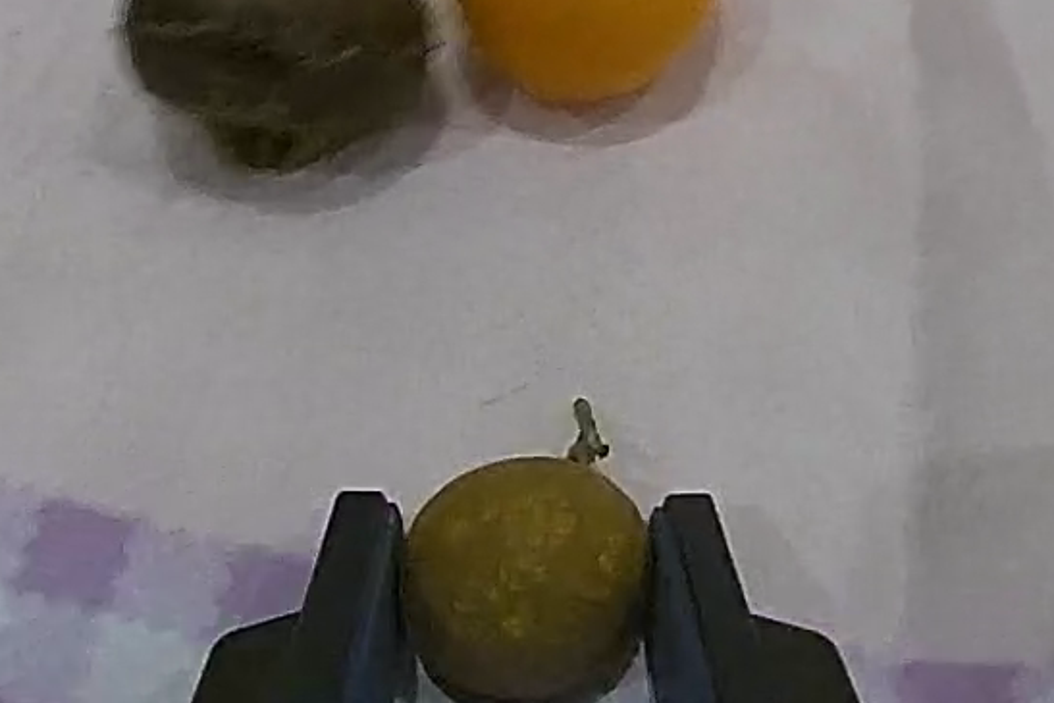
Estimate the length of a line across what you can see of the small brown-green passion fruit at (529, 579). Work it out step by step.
Actual size ≈ 2.4 cm
Opposite edges: (413, 637), (644, 522)
Size in pixels = √((644 − 413)² + (637 − 522)²) = 258 px
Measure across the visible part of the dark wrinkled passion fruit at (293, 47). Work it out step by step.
Actual size ≈ 3.9 cm
Opposite edges: (135, 79), (432, 20)
Size in pixels = √((432 − 135)² + (79 − 20)²) = 303 px
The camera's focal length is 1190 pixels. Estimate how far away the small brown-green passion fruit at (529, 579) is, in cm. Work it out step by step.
Depth = focal length × actual size / size in pixels = 1190 × 2.4 / 258 = 11.1 cm
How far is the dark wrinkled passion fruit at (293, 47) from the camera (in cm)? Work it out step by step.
Depth = focal length × actual size / size in pixels = 1190 × 3.9 / 303 = 15.3 cm
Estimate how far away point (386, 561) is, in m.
0.107
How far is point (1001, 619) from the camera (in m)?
0.122
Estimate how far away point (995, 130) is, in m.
0.161
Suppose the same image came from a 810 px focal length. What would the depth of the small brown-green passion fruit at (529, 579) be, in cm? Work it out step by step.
Depth = focal length × actual size / size in pixels = 810 × 2.4 / 258 = 7.5 cm
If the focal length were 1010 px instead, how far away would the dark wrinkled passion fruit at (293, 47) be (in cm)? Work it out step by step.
Depth = focal length × actual size / size in pixels = 1010 × 3.9 / 303 = 13.0 cm
